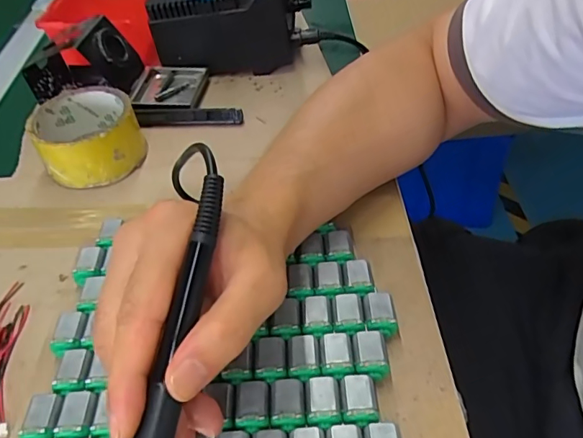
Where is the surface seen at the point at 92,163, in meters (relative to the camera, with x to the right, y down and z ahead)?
(-0.162, -0.046, 0.401)

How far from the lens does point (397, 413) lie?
0.275 metres

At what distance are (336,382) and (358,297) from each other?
5.8cm

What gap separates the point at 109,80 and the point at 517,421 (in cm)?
48.0

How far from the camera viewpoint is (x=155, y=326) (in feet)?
0.680

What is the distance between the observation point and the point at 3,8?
90.2 centimetres

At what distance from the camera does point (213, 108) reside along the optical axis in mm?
466

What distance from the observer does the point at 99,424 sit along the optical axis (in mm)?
264

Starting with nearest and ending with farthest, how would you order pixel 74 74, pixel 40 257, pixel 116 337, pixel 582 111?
pixel 116 337
pixel 582 111
pixel 40 257
pixel 74 74

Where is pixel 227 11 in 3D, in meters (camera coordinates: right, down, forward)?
(-0.063, -0.202, 0.479)

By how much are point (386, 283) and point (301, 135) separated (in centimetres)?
11.7

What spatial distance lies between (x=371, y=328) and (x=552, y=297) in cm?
24.9

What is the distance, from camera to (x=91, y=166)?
402mm

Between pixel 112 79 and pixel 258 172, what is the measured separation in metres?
0.256

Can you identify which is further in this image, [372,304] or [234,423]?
[372,304]

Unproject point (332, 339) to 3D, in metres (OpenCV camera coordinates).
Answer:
(0.024, 0.071, 0.291)

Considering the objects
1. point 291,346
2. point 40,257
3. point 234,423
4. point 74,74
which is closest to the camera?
point 234,423

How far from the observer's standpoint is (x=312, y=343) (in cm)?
29.1

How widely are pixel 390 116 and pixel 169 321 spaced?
0.225m

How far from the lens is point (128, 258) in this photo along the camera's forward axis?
23.2 centimetres

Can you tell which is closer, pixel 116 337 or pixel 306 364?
pixel 116 337

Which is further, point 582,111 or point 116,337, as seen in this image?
point 582,111

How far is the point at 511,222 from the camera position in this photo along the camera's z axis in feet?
4.378
